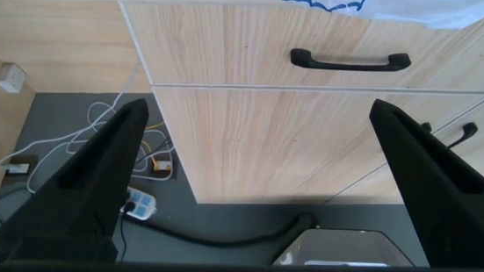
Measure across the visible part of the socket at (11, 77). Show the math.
Physical size ≈ 8.9 cm
Endpoints: (5, 90), (17, 66)
Size in pixels = √((17 - 5)² + (90 - 66)²) = 27 px
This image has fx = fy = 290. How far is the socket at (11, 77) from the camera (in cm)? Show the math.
Distance from the camera = focal length × physical size / size in pixels = 290 × 8.9 / 27 = 95.6 cm
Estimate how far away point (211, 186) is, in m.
0.781
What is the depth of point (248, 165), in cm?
63.2
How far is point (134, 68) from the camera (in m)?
1.020
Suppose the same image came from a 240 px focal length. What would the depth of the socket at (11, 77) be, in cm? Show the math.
Distance from the camera = focal length × physical size / size in pixels = 240 × 8.9 / 27 = 79.1 cm
